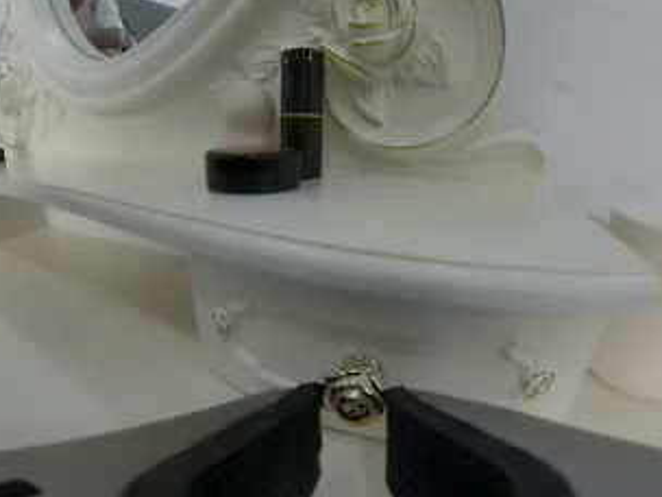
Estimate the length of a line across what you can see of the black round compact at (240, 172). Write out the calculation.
Actual size: about 4.8 cm
Endpoints: (205, 172), (301, 172)
Size in the image = 301 - 205 = 96 px
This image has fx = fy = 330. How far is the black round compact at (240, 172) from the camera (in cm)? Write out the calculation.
Depth = focal length * actual size / size in the image = 330 * 4.8 / 96 = 16.5 cm
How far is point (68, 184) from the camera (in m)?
0.164
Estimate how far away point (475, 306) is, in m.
0.086
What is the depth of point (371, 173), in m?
0.220
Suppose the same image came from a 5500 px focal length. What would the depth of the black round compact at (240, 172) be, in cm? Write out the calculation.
Depth = focal length * actual size / size in the image = 5500 * 4.8 / 96 = 275.0 cm
